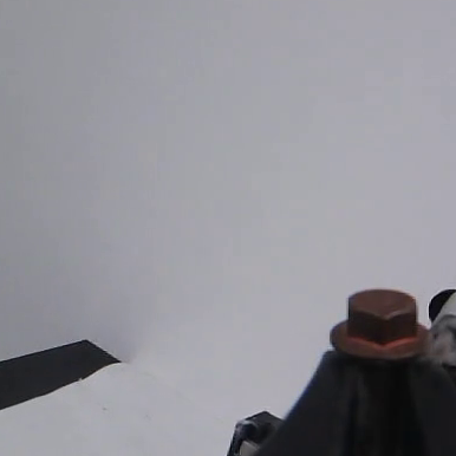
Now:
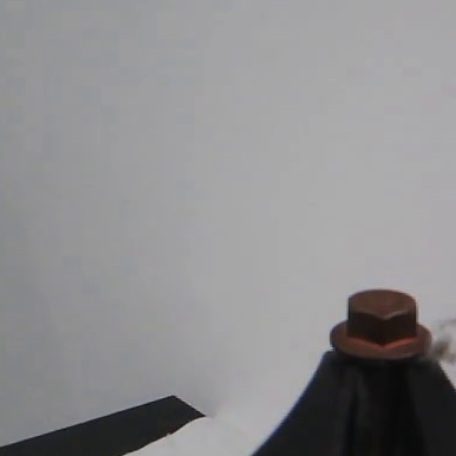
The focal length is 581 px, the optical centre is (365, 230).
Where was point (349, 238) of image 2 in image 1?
[279, 186]
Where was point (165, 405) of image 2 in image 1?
[77, 350]
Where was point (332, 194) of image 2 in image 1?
[264, 139]
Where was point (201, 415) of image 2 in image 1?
[116, 360]
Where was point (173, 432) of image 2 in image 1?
[85, 378]
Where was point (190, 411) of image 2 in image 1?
[104, 356]
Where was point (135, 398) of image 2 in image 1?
[44, 342]
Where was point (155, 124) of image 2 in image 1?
[71, 50]
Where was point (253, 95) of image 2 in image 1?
[182, 26]
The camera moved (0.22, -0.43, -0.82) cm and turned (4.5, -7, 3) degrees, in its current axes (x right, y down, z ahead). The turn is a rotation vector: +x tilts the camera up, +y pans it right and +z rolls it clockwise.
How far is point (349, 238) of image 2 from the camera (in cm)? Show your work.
Match in image 1: (279, 186)
Lens distortion: small
Corrected for the turn = (279, 186) rotated by (-4.5, 7, -3) degrees = (350, 235)
Disparity in y = 235 − 238 = -3 px, too small to triangulate
Estimated depth ≈ 76.7 cm
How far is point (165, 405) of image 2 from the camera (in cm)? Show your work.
Match in image 1: (77, 350)
Lens distortion: small
Corrected for the turn = (77, 350) rotated by (-4.5, 7, -3) degrees = (164, 404)
Disparity in x = 164 − 165 = -1 px, too small to triangulate
Estimated depth ≈ 83.4 cm
